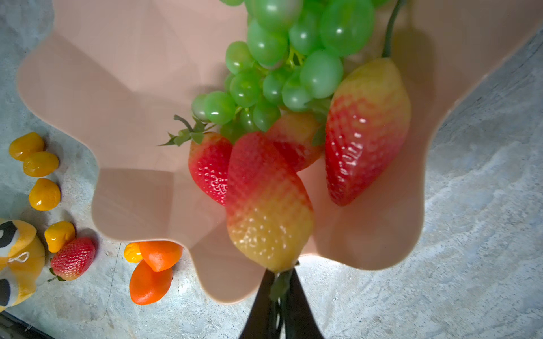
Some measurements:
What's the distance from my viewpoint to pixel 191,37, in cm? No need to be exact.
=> Approximately 15 centimeters.
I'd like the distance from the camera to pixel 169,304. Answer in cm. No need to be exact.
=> Approximately 24 centimeters.
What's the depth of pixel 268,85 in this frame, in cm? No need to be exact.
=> Approximately 11 centimeters.
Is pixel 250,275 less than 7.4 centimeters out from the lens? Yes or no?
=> No.
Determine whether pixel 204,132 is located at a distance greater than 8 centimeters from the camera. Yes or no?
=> Yes.
